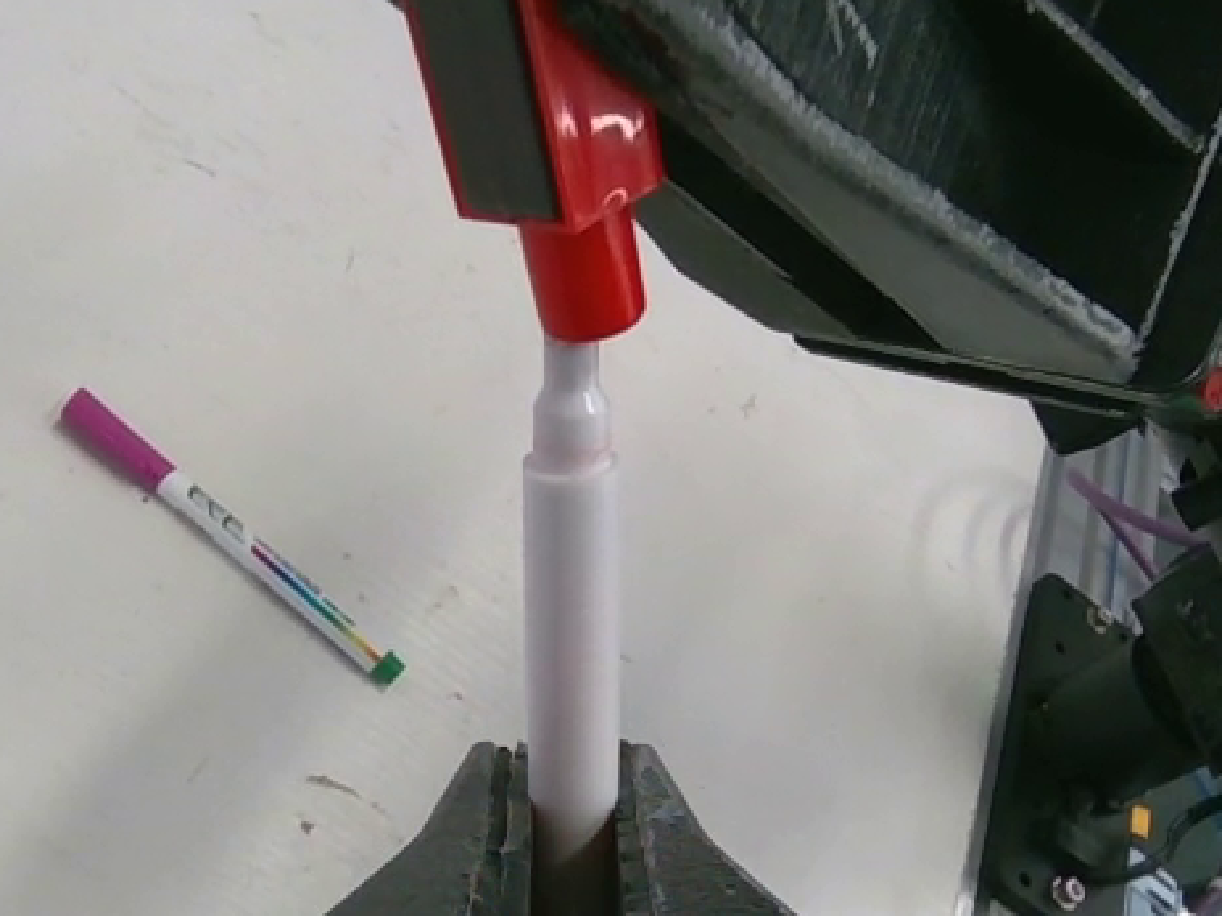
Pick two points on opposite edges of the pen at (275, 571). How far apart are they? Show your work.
True span ~ 13.7 cm
Opposite edges: (67, 401), (398, 672)
Apparent span = sqrt((398 - 67)**2 + (672 - 401)**2) = 428 px
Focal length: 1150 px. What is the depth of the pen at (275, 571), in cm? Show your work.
Depth = focal length * true span / apparent span = 1150 * 13.7 / 428 = 36.8 cm
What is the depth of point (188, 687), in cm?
35.0
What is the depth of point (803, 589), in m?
0.503
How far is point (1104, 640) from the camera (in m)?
0.579
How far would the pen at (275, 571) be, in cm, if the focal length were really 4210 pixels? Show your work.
Depth = focal length * true span / apparent span = 4210 * 13.7 / 428 = 134.8 cm
